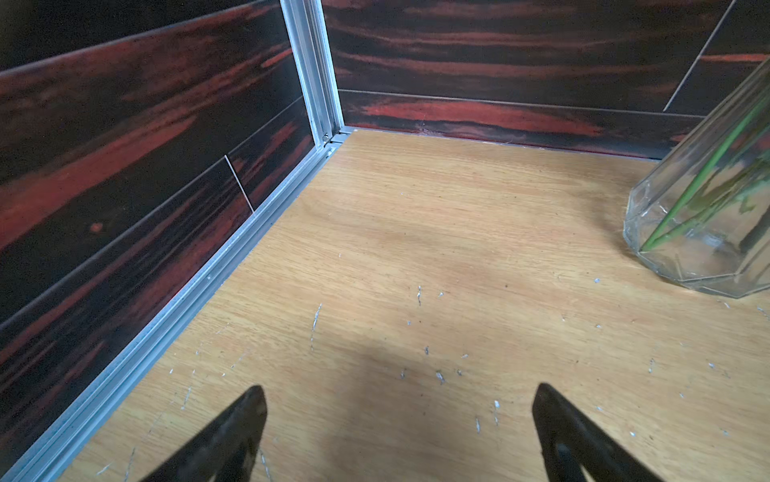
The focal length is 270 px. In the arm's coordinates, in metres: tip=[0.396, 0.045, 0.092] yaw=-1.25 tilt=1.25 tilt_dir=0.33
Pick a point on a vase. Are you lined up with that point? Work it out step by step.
Vase: pixel (696, 226)
Spot straight below the gripper: (399, 449)
Error right in the picture: about 0.218 m
Error up in the picture: about 0.114 m
Picture right, in the arm's axes = (cos(yaw), sin(yaw)) = (cos(-1.25), sin(-1.25)) = (0.315, -0.949)
Picture up, in the arm's axes = (-sin(yaw), cos(yaw)) = (0.949, 0.315)
Move = error right * picture right + error up * picture up = 0.218 * (0.315, -0.949) + 0.114 * (0.949, 0.315) = (0.177, -0.171) m
Goal = tip + move = (0.396, 0.045) + (0.177, -0.171) = (0.573, -0.126) m
Distance to move = sqrt(0.177^2 + (-0.171)^2) = 0.246 m
Lined up (within 0.02 m)? 0.246 >= 0.02, so no
